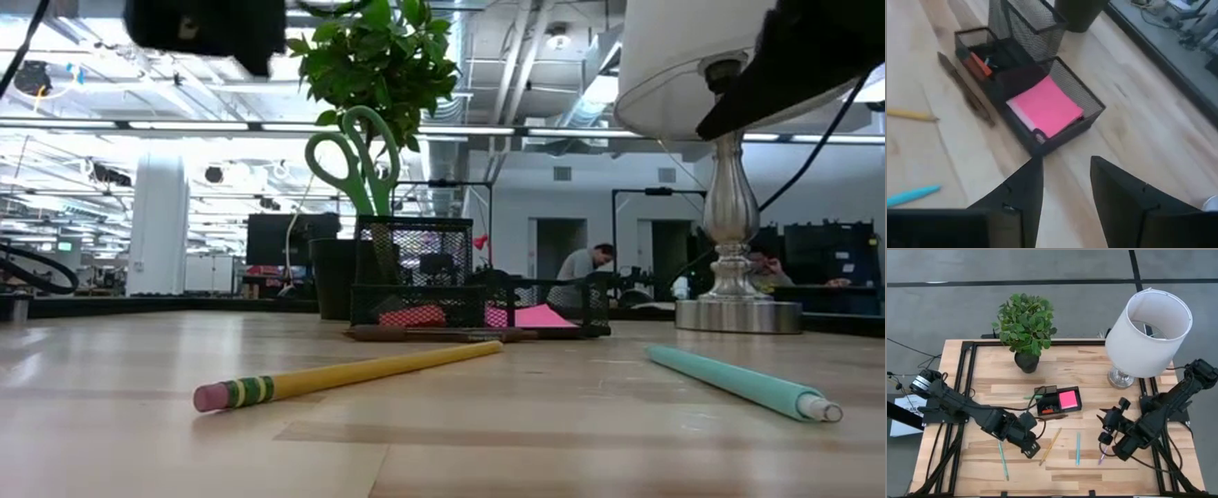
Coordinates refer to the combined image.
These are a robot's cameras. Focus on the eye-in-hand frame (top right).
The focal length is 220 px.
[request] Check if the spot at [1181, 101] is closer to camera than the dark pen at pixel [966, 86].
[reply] no
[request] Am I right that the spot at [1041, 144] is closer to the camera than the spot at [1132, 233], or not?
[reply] no
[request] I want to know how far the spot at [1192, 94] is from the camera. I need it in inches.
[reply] 17.8
